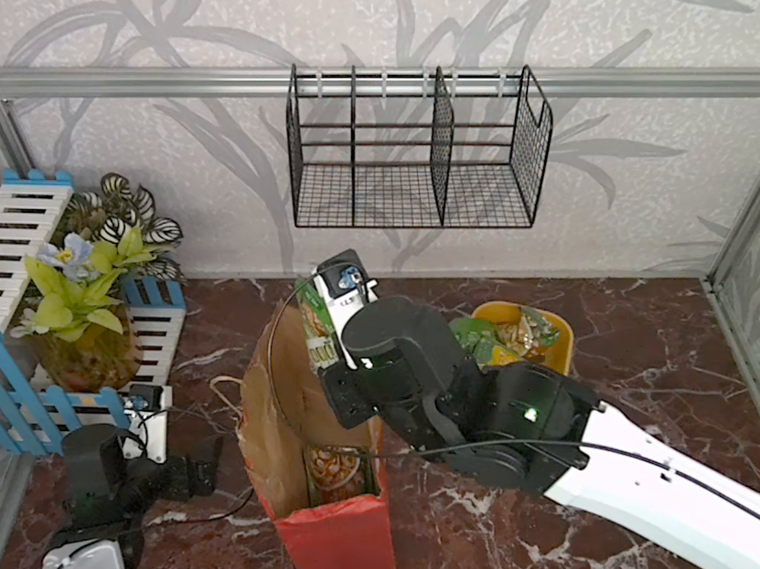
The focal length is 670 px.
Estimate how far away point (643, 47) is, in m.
0.955
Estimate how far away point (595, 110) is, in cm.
102.7
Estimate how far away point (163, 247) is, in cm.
92.6
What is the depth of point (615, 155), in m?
1.089
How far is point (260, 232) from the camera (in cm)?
120.4
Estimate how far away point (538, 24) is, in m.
0.926
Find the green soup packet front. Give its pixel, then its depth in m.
(337, 472), 0.959 m
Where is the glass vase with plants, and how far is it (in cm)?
(110, 228), 89.9 cm
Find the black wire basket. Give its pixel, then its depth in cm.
(366, 149), 108.3 cm
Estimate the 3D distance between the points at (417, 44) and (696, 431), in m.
0.711
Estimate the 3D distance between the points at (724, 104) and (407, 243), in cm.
54.5
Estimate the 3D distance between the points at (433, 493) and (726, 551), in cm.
55.9
